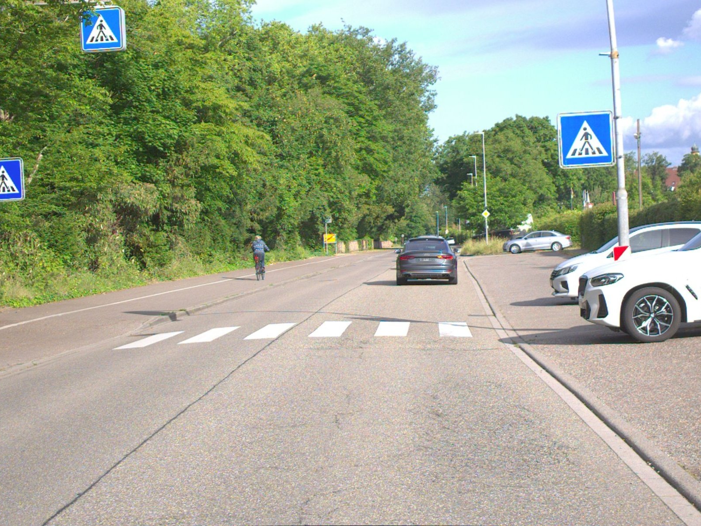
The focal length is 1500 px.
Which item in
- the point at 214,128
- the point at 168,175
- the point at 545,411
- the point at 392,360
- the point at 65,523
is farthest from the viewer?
the point at 214,128

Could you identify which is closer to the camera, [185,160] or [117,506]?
[117,506]

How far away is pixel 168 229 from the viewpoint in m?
60.7

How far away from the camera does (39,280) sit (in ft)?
128

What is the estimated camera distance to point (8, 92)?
1445 inches

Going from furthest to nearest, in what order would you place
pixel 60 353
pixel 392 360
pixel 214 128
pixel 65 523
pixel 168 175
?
pixel 214 128
pixel 168 175
pixel 60 353
pixel 392 360
pixel 65 523

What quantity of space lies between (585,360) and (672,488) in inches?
356

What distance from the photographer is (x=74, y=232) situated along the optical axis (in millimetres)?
44978

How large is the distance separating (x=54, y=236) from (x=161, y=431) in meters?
32.8

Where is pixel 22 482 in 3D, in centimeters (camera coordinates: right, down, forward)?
(-221, 147, 1014)

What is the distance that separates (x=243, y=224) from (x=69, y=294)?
38028 millimetres

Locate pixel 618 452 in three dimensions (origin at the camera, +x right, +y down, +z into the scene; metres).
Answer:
(1.94, 1.35, 10.82)

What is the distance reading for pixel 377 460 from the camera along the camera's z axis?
10.6 m

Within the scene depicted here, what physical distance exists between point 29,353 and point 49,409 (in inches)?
357

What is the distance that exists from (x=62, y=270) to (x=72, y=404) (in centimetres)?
2711

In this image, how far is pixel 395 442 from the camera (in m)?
11.5

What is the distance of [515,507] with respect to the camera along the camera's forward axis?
8768 millimetres

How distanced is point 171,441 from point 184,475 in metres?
1.85

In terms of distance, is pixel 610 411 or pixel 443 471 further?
pixel 610 411

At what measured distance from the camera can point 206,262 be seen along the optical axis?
206ft

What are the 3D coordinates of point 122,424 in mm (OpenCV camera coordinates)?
(-2011, 1418, 13251)

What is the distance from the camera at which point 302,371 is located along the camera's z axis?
1785cm

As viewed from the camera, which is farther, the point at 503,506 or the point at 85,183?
the point at 85,183
